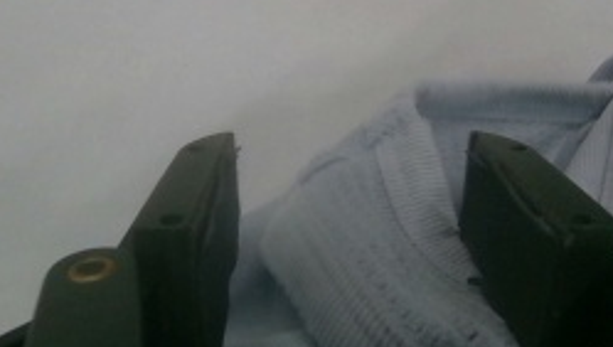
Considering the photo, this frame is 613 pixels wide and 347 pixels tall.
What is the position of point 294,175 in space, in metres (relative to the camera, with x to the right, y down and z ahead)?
(-0.004, 0.001, 0.171)

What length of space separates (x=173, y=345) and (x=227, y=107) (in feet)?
0.350

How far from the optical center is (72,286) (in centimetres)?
6.6

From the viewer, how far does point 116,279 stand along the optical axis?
6.8cm

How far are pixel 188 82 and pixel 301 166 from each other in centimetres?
4.5

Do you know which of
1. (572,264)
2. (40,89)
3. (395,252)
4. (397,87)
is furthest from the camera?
(397,87)

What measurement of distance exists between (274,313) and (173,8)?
4.30 inches

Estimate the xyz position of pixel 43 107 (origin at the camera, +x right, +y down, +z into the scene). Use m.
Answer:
(-0.076, -0.019, 0.151)

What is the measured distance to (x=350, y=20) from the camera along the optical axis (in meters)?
0.204

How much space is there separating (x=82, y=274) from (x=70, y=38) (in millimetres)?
116

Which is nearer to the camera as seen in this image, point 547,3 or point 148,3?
point 148,3

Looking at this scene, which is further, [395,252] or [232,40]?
[232,40]

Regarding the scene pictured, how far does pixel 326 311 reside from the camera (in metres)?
0.103

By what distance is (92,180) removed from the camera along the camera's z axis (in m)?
0.148

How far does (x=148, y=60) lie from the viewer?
0.168m

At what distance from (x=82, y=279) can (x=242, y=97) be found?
0.375ft

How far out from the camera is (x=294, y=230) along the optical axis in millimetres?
122

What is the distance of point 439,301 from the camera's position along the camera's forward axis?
0.095 metres

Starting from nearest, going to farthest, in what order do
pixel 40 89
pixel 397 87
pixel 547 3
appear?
pixel 40 89, pixel 397 87, pixel 547 3

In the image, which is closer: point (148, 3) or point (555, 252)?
point (555, 252)

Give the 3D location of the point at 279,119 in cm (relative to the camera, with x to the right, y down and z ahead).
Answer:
(-0.9, -1.8, 17.7)

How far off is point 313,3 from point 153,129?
0.268 ft

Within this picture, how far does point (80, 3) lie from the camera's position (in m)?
0.167
